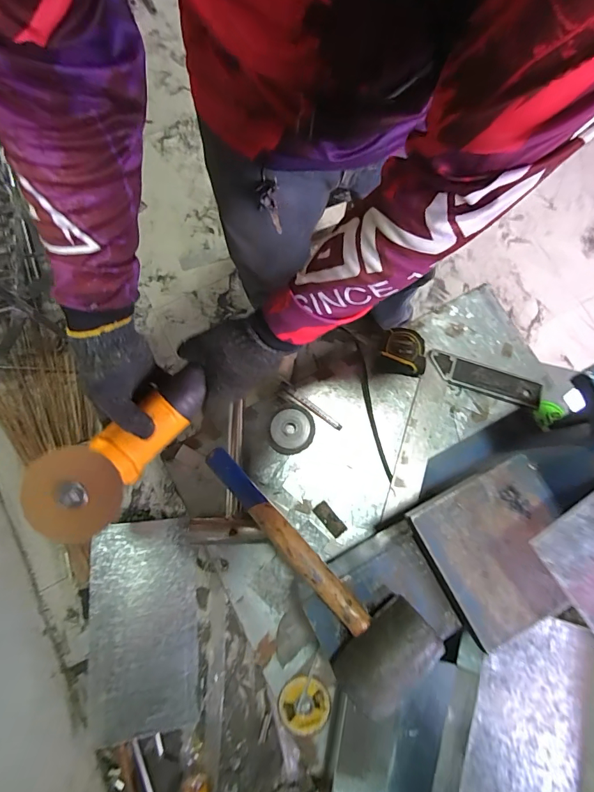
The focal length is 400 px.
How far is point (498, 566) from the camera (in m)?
0.41
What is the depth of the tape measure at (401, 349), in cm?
63.5
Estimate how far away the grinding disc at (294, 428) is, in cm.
62.4
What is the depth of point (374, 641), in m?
0.40
